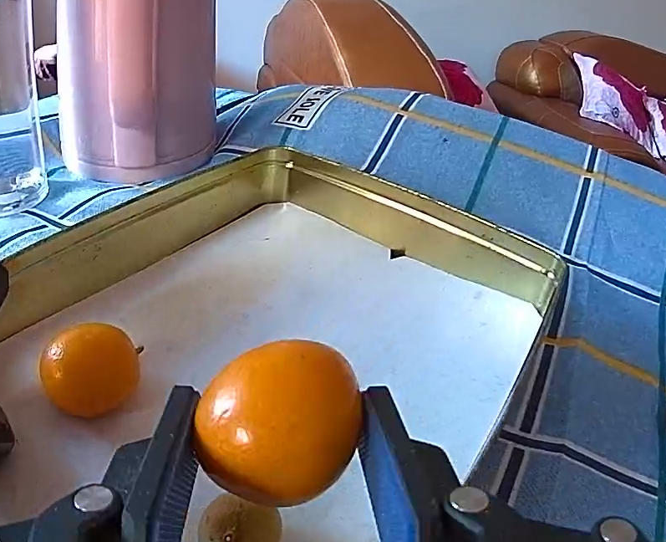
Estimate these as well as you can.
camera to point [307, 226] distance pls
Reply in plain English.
The camera sees point [307, 226] at a depth of 12.6 inches.
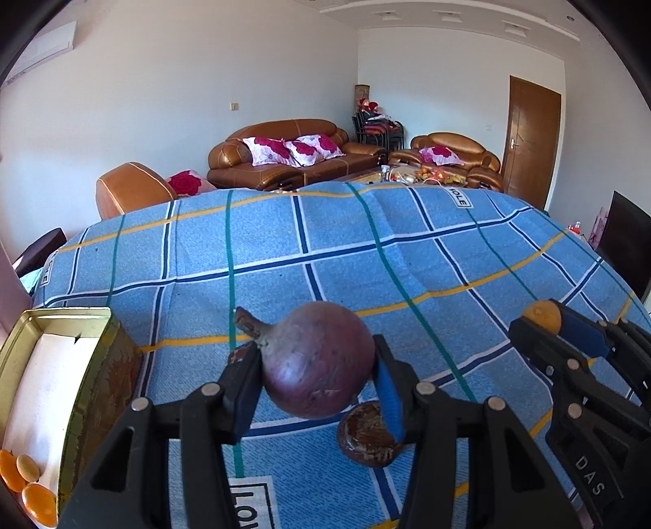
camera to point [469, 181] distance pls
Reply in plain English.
The camera sees point [469, 181] at a depth of 91.6 inches.
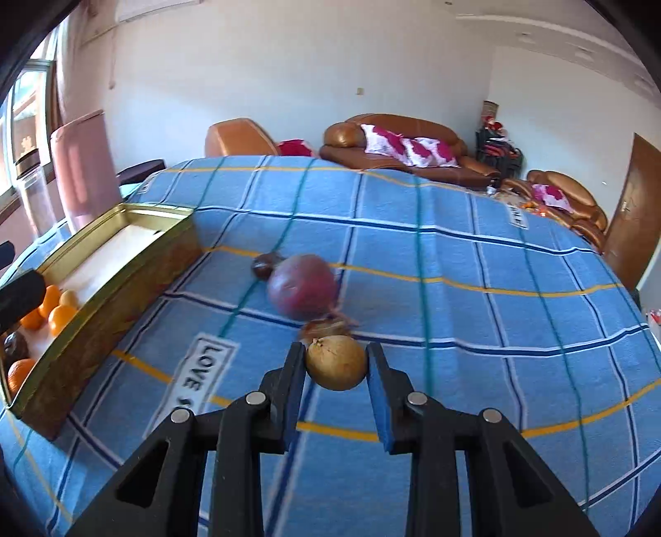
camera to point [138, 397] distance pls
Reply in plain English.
The camera sees point [138, 397] at a depth of 5.0 inches.
